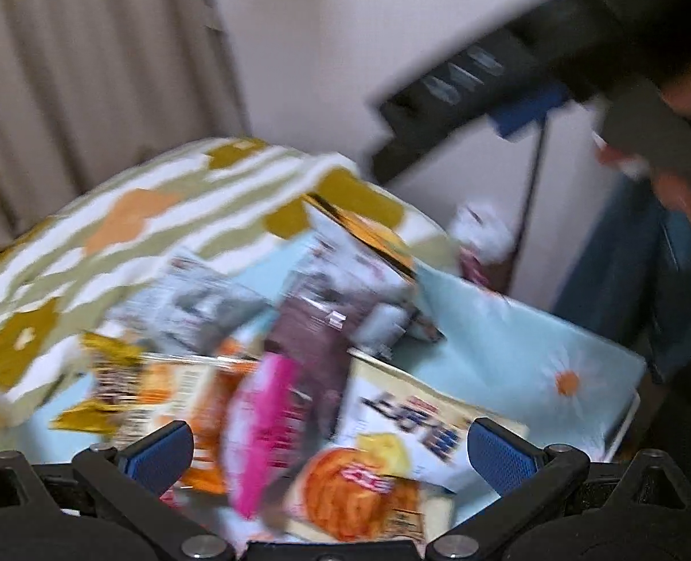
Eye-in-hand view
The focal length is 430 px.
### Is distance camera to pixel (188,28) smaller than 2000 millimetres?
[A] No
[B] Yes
[B] Yes

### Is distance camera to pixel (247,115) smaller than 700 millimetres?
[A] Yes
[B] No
[B] No

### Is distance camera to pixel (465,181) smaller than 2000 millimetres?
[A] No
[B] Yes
[B] Yes

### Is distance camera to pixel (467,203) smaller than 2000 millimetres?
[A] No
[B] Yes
[B] Yes

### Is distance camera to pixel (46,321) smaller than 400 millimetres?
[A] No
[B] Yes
[A] No

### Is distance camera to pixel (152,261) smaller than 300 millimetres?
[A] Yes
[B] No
[B] No

